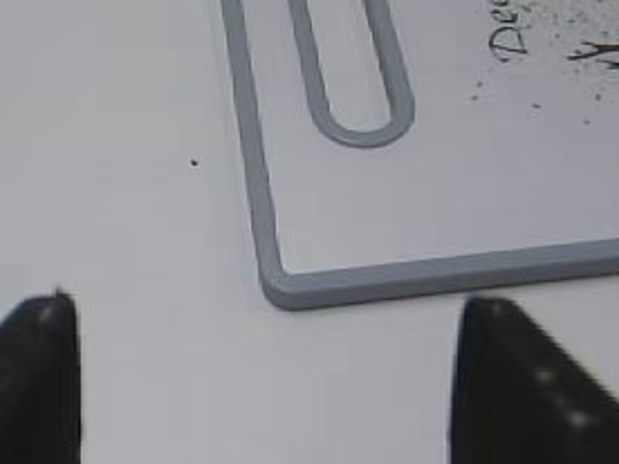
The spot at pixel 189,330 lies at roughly 36cm from the camera.
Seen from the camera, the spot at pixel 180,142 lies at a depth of 39cm.
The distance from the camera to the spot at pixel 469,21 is 42cm.
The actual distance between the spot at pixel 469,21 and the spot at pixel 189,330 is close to 16cm.
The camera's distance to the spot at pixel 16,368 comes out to 10cm.
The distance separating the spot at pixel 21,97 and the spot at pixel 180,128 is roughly 6cm.
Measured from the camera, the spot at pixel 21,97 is 40cm away.
